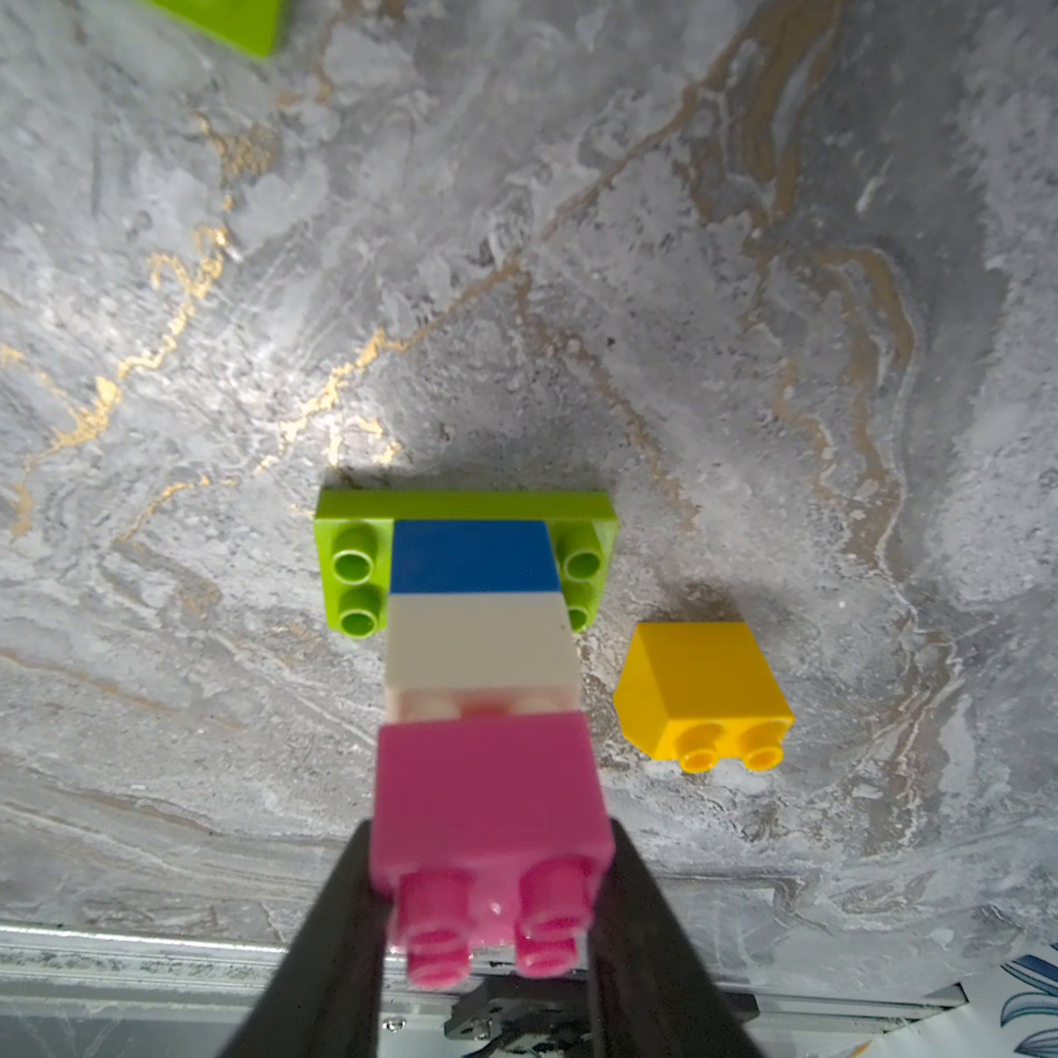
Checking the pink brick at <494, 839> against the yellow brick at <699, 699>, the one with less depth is the pink brick.
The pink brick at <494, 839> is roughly 32 mm across.
